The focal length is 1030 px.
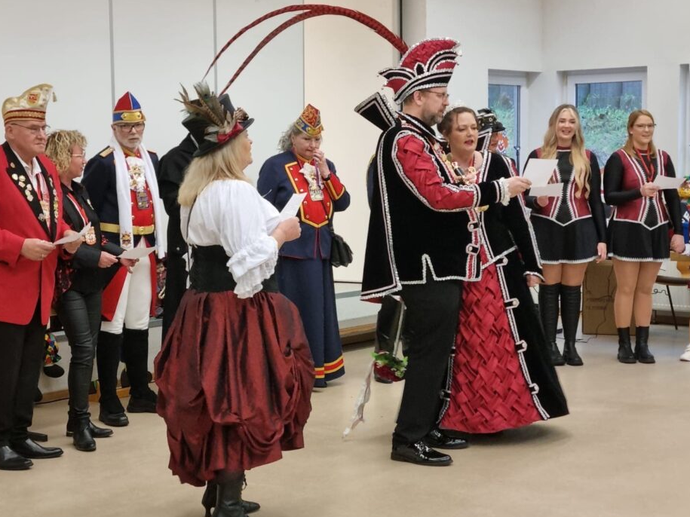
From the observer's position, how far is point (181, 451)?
3.49 metres

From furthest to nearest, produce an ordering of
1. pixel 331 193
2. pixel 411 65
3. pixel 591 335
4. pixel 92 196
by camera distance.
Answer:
pixel 591 335, pixel 331 193, pixel 92 196, pixel 411 65

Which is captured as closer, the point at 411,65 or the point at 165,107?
the point at 411,65

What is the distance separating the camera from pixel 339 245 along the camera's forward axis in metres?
6.22

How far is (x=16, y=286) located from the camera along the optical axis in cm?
440

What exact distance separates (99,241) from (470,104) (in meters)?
4.48

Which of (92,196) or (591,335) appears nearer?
(92,196)

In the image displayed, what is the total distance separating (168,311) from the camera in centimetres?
566

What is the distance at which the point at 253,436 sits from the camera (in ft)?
11.2

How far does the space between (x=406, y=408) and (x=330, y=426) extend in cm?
83

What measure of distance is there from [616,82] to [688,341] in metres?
2.54

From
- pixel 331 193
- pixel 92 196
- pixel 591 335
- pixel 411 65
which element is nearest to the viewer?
pixel 411 65

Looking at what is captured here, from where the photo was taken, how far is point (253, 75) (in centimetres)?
714

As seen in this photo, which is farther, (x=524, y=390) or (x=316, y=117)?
(x=316, y=117)

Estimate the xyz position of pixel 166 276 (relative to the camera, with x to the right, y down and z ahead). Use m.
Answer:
(-0.98, 0.10, 5.65)

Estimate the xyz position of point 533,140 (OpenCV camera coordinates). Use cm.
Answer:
(172, -108, 943)

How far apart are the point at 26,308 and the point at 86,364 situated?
559 mm

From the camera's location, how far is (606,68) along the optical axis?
8.92m

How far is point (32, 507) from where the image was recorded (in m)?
3.93

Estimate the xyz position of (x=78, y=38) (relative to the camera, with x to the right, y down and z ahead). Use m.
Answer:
(-1.54, -1.27, 5.98)

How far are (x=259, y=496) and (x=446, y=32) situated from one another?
5.35 meters

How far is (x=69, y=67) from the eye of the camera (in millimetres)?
5941

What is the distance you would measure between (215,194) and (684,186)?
552 cm
